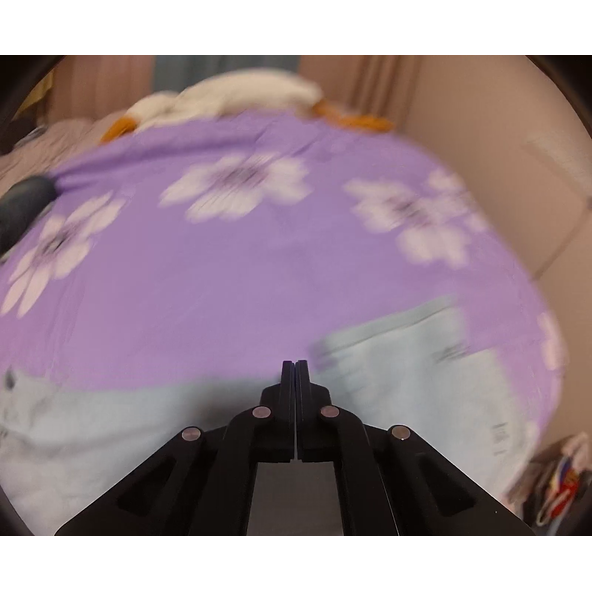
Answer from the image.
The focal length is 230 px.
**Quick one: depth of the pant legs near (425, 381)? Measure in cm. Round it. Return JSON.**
{"estimate_cm": 15}

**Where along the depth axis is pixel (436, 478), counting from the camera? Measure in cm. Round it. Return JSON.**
{"estimate_cm": 4}

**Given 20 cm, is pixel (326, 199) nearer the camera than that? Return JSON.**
{"estimate": false}

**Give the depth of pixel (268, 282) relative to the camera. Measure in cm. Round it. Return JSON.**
{"estimate_cm": 20}

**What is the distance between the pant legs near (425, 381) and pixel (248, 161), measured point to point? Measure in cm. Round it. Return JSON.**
{"estimate_cm": 44}

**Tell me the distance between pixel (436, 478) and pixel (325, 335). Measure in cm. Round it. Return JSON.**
{"estimate_cm": 13}

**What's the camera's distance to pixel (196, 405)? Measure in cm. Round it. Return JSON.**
{"estimate_cm": 12}

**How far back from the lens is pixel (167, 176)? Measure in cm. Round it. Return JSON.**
{"estimate_cm": 30}

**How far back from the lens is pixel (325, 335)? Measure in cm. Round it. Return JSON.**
{"estimate_cm": 17}

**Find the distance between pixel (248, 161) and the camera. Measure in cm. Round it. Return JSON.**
{"estimate_cm": 36}

